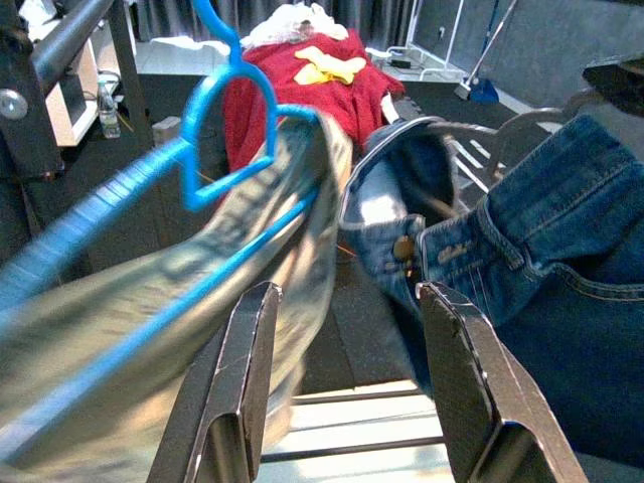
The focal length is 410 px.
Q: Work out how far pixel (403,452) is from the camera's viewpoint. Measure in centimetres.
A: I'd say 87.4 cm.
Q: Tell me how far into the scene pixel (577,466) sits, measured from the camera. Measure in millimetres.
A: It's about 68 mm away.
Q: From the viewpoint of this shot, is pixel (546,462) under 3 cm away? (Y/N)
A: N.
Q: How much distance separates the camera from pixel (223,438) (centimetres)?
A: It's 6.7 cm away.
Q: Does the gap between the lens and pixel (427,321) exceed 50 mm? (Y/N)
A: Y.
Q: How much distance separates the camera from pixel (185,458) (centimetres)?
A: About 6.3 cm.
